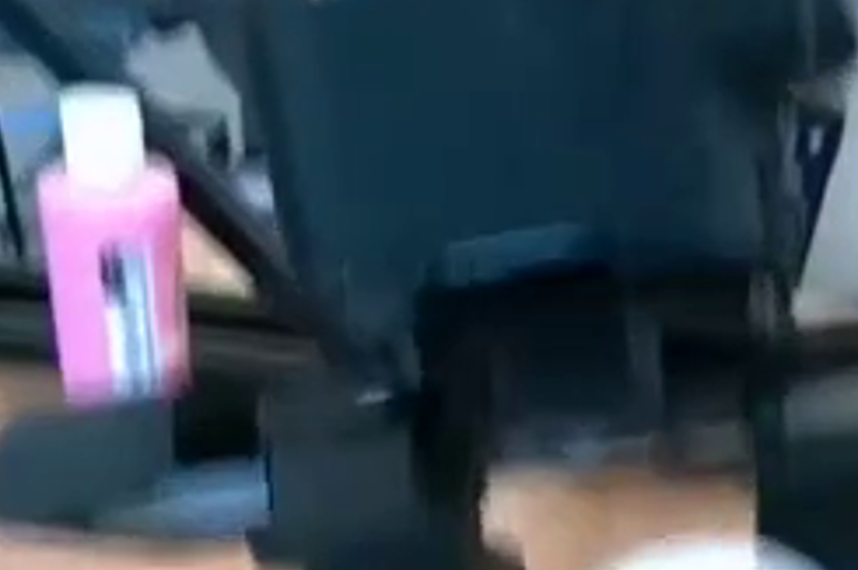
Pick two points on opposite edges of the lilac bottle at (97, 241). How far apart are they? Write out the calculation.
Actual span ≈ 4.9 cm
Endpoints: (45, 247), (181, 234)
Span in the image = √((181 − 45)² + (247 − 234)²) = 137 px
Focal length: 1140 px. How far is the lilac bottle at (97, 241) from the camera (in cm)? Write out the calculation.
Distance = focal length × actual span ÷ span in the image = 1140 × 4.9 ÷ 137 = 40.8 cm
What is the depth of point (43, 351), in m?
0.548
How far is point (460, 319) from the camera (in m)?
0.158
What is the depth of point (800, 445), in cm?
15.5
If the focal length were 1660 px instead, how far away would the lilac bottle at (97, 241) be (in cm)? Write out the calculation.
Distance = focal length × actual span ÷ span in the image = 1660 × 4.9 ÷ 137 = 59.4 cm
